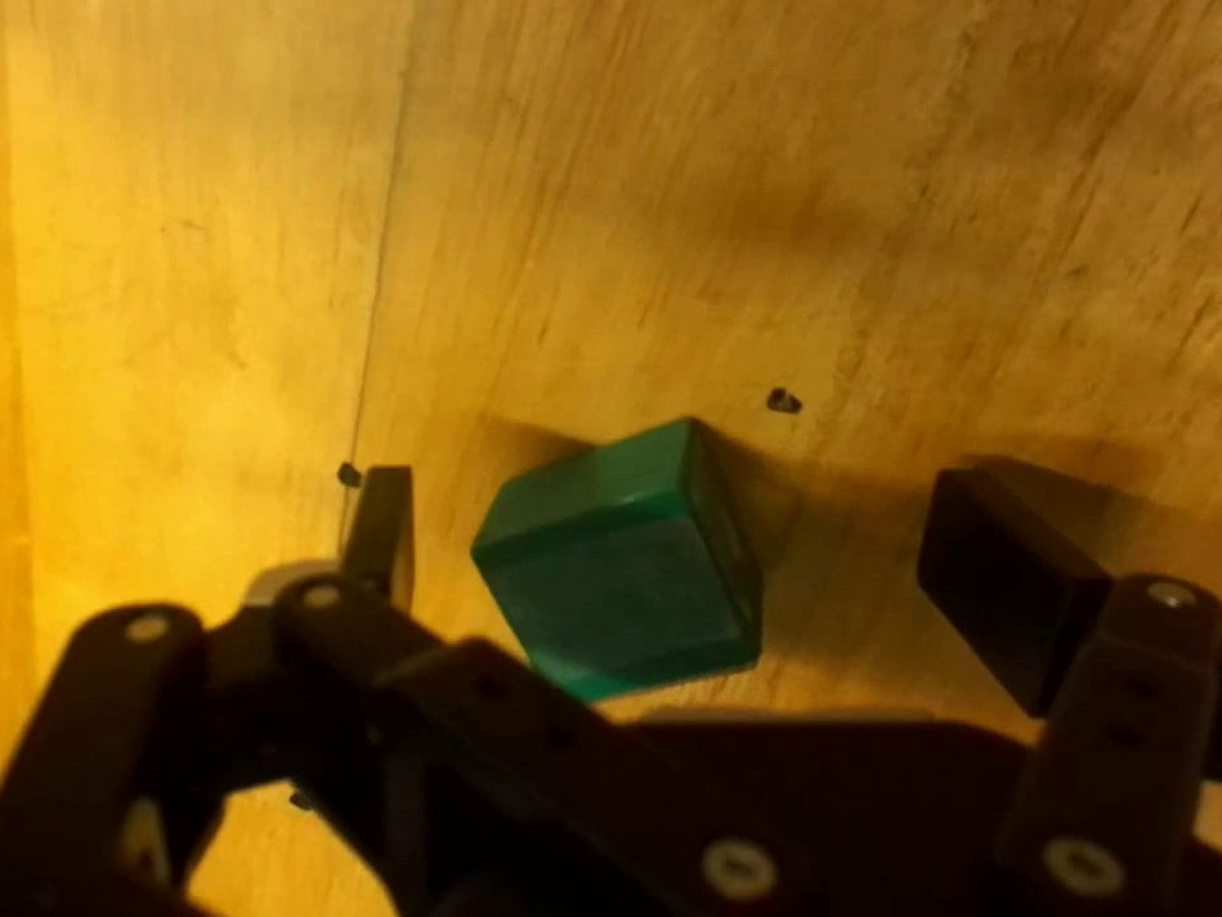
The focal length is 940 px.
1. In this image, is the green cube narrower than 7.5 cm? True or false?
true
